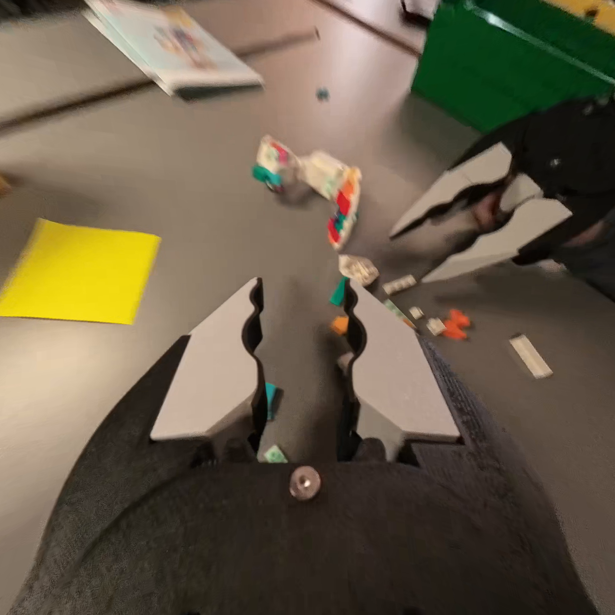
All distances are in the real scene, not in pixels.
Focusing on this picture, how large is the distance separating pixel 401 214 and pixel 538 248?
0.129 metres

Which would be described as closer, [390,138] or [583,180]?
[583,180]

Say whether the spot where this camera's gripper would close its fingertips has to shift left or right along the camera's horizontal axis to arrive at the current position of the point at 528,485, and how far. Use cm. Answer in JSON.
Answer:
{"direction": "right", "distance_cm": 4.6}

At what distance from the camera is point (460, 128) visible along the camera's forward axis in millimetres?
391

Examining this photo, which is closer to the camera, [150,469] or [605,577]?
[150,469]

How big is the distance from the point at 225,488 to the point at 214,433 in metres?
0.016

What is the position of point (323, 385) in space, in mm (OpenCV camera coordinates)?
(11, 54, 178)

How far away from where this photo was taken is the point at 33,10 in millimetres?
1578

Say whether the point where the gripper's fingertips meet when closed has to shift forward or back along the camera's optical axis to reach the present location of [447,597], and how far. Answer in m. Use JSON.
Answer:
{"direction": "back", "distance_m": 0.114}

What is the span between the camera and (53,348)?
158 millimetres

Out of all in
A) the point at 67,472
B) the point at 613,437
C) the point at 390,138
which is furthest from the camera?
the point at 390,138

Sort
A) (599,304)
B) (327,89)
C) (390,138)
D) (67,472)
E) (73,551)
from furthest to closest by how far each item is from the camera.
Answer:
(327,89)
(390,138)
(599,304)
(67,472)
(73,551)

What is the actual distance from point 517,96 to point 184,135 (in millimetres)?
426

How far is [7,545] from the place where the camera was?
118 mm

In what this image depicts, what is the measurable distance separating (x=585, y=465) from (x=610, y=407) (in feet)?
0.210

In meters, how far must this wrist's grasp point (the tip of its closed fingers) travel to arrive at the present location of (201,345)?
0.079

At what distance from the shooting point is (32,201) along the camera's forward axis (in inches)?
7.87

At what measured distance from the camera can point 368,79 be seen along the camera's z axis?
1.340 feet

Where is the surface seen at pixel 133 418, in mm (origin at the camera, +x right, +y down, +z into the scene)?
(-44, 28, 66)

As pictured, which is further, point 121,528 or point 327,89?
point 327,89

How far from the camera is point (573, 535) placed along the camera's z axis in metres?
0.162

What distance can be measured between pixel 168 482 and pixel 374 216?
0.882ft

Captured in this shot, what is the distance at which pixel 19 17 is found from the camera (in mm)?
1435

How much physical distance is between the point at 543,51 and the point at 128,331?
1.714 feet

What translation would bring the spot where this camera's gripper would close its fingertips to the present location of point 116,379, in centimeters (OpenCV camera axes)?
(-11.6, 5.9, 0.4)

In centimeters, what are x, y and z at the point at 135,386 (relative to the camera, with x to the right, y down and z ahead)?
(-4.9, 2.3, 7.4)

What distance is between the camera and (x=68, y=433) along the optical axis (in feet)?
0.460
